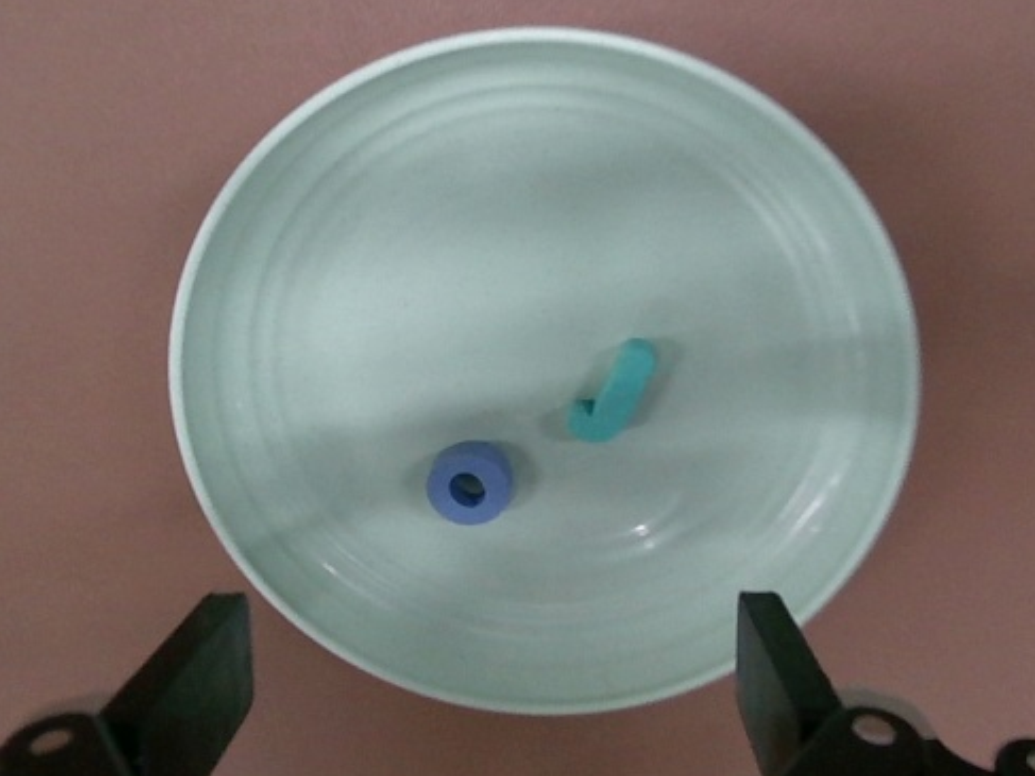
- Hey, how wide's the plate, in centimetres?
- about 19.2 centimeters
- Checking: how far is the plate from my camera right now, in centimetres?
- about 22.7 centimeters
